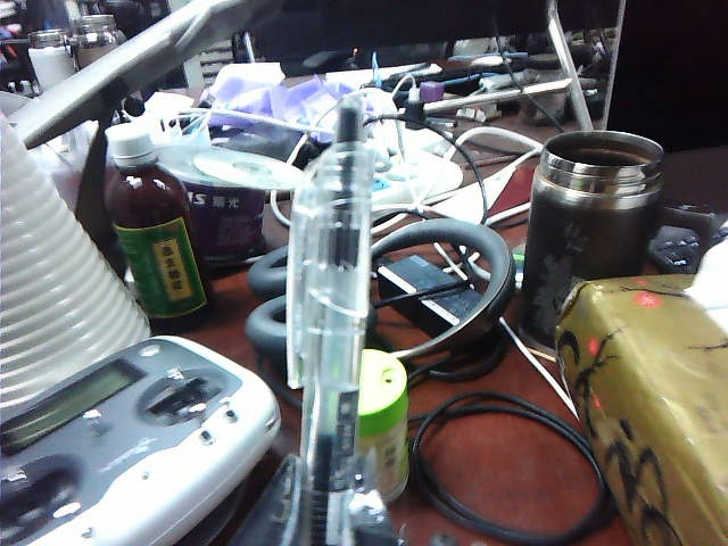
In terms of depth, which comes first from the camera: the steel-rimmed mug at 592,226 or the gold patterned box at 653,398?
The gold patterned box
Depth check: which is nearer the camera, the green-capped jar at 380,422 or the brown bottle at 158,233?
The green-capped jar
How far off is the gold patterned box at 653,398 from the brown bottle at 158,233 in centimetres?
Approximately 35.6 centimeters
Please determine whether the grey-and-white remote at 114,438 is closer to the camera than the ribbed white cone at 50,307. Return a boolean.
True
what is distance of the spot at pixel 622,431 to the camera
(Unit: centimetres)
Approximately 27.9 centimeters
